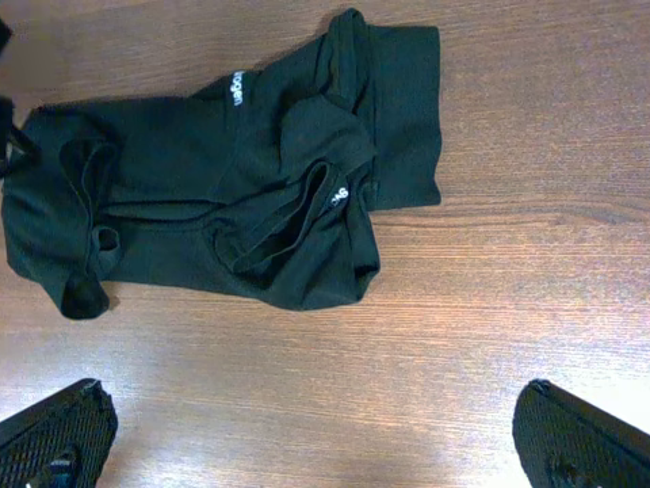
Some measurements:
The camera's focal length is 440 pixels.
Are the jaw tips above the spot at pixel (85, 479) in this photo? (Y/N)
Y.
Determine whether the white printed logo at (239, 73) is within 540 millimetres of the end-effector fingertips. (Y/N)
Y
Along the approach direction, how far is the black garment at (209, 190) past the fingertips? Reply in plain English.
Around 355 millimetres to go.
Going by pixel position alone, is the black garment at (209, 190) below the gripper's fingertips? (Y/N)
N.
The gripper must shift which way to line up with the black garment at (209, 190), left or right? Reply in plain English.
The answer is left.
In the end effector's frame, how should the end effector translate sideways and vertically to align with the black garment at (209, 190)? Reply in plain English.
It's 106 millimetres left and 66 millimetres down in the gripper's frame.
